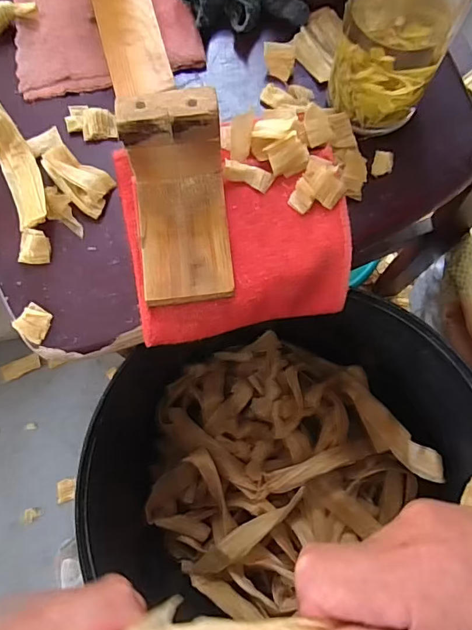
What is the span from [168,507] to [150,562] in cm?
5.5

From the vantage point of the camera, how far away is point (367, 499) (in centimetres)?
53.3

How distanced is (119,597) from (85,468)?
0.574 ft

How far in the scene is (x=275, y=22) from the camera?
385 millimetres

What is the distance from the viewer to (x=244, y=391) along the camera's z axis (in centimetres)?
49.2

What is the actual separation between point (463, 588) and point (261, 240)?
237 mm

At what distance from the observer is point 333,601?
16.9 centimetres

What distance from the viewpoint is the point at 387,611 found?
6.33 inches

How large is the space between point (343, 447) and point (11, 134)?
0.408 m

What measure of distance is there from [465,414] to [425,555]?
24.7 centimetres

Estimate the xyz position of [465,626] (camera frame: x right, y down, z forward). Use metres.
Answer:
(0.076, 0.103, 0.152)

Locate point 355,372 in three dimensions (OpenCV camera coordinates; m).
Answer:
(0.133, 0.065, 0.520)

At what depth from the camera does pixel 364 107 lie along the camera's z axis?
33.4cm

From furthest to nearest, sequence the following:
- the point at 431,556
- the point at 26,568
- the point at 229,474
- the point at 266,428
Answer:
the point at 26,568
the point at 266,428
the point at 229,474
the point at 431,556

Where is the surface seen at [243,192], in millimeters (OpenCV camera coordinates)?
(5, -89, 343)

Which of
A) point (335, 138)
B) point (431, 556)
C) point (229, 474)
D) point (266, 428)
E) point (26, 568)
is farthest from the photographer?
point (26, 568)

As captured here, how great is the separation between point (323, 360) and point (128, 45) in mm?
360

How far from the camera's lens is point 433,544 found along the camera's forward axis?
16.6 centimetres

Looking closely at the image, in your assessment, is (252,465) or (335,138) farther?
(252,465)

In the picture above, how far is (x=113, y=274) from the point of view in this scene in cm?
33.7

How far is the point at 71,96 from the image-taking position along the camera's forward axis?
37.6 centimetres

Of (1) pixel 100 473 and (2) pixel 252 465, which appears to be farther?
(2) pixel 252 465

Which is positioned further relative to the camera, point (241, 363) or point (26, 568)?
point (26, 568)
